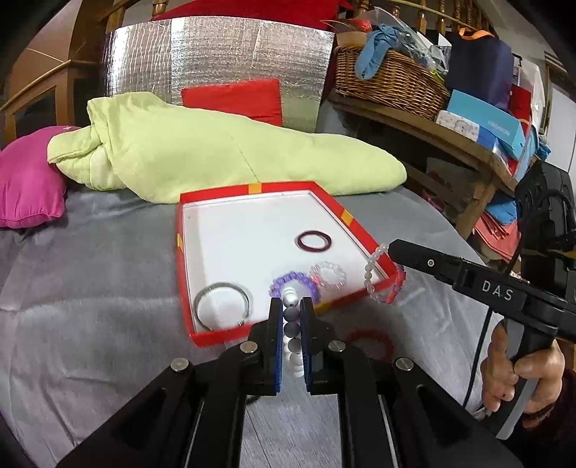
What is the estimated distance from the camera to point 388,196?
1.782ft

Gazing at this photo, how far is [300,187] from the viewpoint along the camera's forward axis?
43.8 centimetres

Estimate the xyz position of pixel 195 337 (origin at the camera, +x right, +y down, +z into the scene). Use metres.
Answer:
(-0.085, 0.083, 0.179)

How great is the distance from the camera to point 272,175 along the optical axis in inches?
16.55

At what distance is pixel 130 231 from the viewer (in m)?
0.305

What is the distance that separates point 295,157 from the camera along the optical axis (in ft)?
1.402

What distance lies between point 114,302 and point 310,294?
248mm

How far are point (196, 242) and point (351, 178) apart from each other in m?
0.355

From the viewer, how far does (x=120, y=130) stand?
0.278 m

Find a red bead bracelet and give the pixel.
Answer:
[371,343]

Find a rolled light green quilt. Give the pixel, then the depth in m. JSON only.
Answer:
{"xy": [216, 148], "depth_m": 0.359}

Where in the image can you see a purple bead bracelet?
(292, 280)

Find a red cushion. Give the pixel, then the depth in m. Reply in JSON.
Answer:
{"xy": [233, 99], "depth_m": 0.718}

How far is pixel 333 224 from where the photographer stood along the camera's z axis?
377 millimetres

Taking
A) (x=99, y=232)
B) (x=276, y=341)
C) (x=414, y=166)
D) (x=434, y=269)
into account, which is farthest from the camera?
(x=414, y=166)

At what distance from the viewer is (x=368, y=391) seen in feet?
0.178

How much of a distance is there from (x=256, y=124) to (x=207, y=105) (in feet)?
1.593

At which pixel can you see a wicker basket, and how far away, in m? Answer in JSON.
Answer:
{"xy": [388, 83], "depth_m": 0.539}

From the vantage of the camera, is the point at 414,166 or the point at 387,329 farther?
the point at 414,166

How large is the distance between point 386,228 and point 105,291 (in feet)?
1.619

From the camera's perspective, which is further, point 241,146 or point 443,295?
point 241,146

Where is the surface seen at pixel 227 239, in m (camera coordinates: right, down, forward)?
(-0.088, -0.011, 0.315)

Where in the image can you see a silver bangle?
(221, 306)
